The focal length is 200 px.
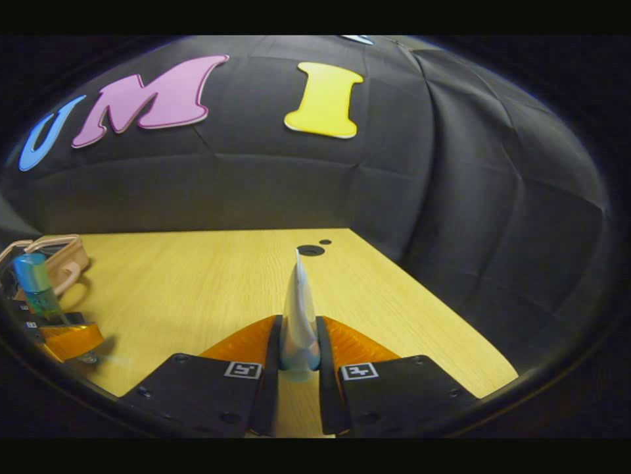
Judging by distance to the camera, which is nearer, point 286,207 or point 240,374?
point 240,374

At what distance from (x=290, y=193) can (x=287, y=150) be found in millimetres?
124

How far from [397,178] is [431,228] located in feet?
0.798

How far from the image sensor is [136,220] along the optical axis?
0.376 meters

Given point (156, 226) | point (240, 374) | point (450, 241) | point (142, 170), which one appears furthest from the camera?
point (450, 241)

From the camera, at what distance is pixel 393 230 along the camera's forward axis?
0.653m

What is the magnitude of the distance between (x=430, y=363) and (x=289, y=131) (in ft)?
1.584

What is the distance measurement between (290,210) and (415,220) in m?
0.456

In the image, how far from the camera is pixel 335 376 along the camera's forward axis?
0.065 meters

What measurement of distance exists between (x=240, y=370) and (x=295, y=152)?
1.515 ft

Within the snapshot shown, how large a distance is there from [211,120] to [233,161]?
13.3cm

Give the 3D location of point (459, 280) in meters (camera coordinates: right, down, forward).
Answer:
(0.514, 0.152, 0.530)

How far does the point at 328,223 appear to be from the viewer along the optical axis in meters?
0.574

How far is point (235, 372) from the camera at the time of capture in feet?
0.185

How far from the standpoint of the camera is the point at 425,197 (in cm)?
61.1

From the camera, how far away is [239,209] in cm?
47.3

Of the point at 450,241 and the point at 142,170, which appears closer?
the point at 142,170

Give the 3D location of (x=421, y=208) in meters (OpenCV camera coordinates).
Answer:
(0.387, -0.125, 0.636)

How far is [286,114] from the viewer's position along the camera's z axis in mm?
359

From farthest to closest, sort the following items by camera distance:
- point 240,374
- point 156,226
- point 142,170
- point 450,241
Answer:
1. point 450,241
2. point 156,226
3. point 142,170
4. point 240,374

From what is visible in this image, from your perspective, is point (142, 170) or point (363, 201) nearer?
point (142, 170)

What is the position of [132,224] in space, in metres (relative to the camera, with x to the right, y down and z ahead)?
(-0.522, -0.058, 0.377)

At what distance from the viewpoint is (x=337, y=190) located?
51.0cm
